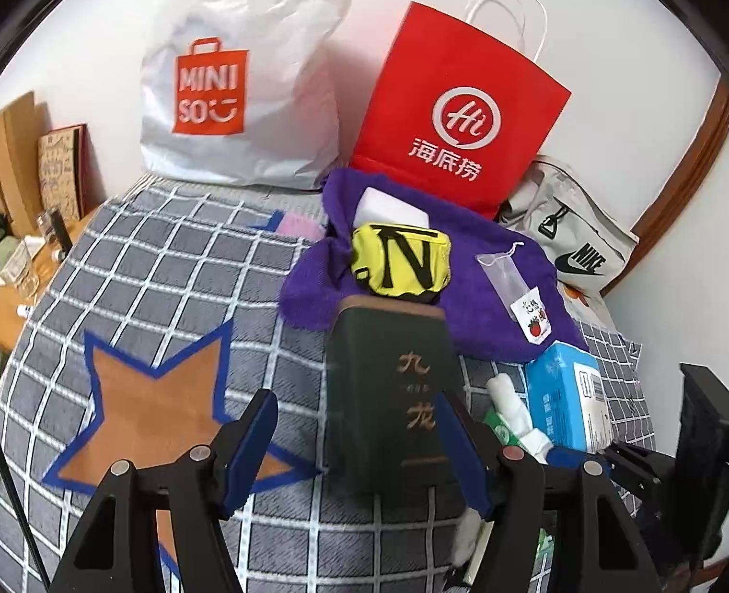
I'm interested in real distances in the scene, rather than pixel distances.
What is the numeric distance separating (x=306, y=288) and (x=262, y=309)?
0.043m

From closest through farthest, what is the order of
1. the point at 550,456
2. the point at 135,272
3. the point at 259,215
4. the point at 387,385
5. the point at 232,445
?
the point at 232,445
the point at 387,385
the point at 550,456
the point at 135,272
the point at 259,215

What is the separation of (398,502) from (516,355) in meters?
0.183

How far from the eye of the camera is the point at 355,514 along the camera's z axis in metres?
0.154

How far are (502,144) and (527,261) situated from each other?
0.182 metres

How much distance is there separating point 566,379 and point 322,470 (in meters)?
0.228

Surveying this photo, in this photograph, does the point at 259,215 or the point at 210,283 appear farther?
the point at 259,215

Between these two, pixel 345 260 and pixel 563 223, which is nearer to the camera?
pixel 345 260

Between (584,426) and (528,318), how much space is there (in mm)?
158

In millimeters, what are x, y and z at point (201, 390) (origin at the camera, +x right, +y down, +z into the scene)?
(-110, 62, 169)

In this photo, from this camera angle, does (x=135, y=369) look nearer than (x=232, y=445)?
No

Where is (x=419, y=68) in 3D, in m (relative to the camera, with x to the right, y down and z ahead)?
(0.063, -0.260, 0.257)

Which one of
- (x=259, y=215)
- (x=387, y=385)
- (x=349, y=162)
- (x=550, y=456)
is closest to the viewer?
(x=387, y=385)

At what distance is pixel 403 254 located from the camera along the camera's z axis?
11.14 inches

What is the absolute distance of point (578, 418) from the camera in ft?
0.648

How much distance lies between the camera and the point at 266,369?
0.636 ft

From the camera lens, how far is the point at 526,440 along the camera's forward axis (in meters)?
0.197

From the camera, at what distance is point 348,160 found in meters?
0.379

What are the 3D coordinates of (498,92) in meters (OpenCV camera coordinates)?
(0.160, -0.247, 0.263)

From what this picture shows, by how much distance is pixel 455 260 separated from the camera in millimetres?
357

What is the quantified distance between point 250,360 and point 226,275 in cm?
8.5

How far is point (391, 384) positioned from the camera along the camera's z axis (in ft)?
0.514

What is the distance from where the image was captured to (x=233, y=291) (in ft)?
0.750
